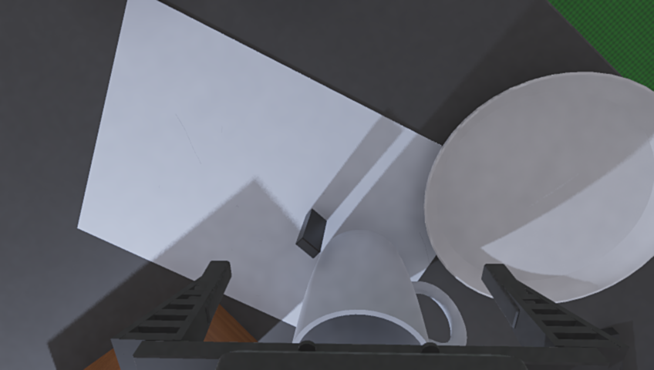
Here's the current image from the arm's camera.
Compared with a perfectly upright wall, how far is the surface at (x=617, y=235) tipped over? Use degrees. 90
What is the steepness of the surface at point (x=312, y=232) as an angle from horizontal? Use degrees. 90
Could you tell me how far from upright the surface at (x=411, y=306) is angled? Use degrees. 1
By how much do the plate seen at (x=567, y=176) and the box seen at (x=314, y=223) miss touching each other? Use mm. 79
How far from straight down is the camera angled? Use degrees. 20
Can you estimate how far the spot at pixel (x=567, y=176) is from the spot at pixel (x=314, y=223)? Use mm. 196
